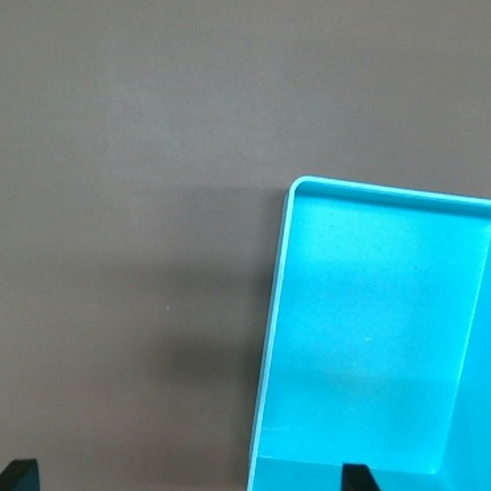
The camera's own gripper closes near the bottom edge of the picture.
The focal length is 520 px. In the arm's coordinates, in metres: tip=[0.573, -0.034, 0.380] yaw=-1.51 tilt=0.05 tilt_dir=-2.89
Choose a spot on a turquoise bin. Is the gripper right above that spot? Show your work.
Turquoise bin: at (409, 301)
Going straight down, the gripper lands at: (211, 288)
Gap right in the image ≈ 0.209 m
Gap up in the image ≈ -0.017 m
Image right, in the arm's axes = (cos(yaw), sin(yaw)) = (cos(-1.51), sin(-1.51)) = (0.061, -0.998)
Image up, in the arm's axes = (-sin(yaw), cos(yaw)) = (0.998, 0.061)
Move = gap right · image right + gap up · image up = 0.209 · (0.061, -0.998) + (-0.017) · (0.998, 0.061) = (-0.004, -0.210) m
New position = tip + move = (0.573, -0.034) + (-0.004, -0.210) = (0.569, -0.244) m
Length of the move = √((-0.004)² + (-0.210)²) = 0.210 m
Lined up (within 0.02 m)? 0.210 ≥ 0.02, so no
